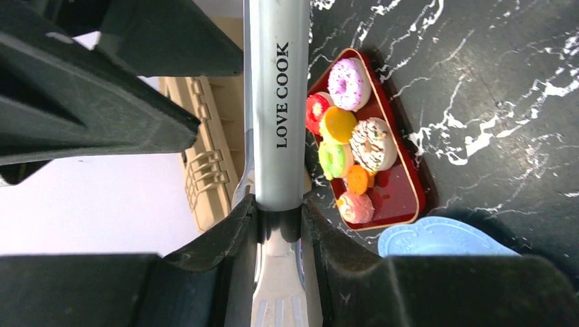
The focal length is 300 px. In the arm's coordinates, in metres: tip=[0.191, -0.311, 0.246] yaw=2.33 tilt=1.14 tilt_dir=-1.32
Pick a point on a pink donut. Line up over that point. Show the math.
Pink donut: at (348, 82)
Where the gripper would land: (522, 135)
Gap right in the picture ≈ -0.192 m
Gap up in the picture ≈ 0.020 m
Picture right, in the arm's axes = (cos(yaw), sin(yaw)) = (cos(2.33), sin(2.33)) = (-0.688, 0.725)
Picture up, in the arm's axes = (-sin(yaw), cos(yaw)) = (-0.725, -0.688)
Move = gap right * picture right + gap up * picture up = -0.192 * (-0.688, 0.725) + 0.020 * (-0.725, -0.688) = (0.118, -0.153) m
Target = tip + move = (0.191, -0.311) + (0.118, -0.153) = (0.309, -0.464) m
Length of the move = sqrt(0.118^2 + (-0.153)^2) = 0.193 m
Lined up before moving (within 0.02 m)? 0.193 >= 0.02, so no
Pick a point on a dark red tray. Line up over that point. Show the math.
Dark red tray: at (397, 195)
Where the gripper would land: (522, 135)
Gap right in the picture ≈ -0.114 m
Gap up in the picture ≈ -0.117 m
Picture right, in the arm's axes = (cos(yaw), sin(yaw)) = (cos(2.33), sin(2.33)) = (-0.688, 0.725)
Picture up, in the arm's axes = (-sin(yaw), cos(yaw)) = (-0.725, -0.688)
Move = gap right * picture right + gap up * picture up = -0.114 * (-0.688, 0.725) + (-0.117) * (-0.725, -0.688) = (0.163, -0.002) m
Target = tip + move = (0.191, -0.311) + (0.163, -0.002) = (0.354, -0.313) m
Length of the move = sqrt(0.163^2 + (-0.002)^2) = 0.163 m
Lined up before moving (within 0.02 m)? 0.163 >= 0.02, so no
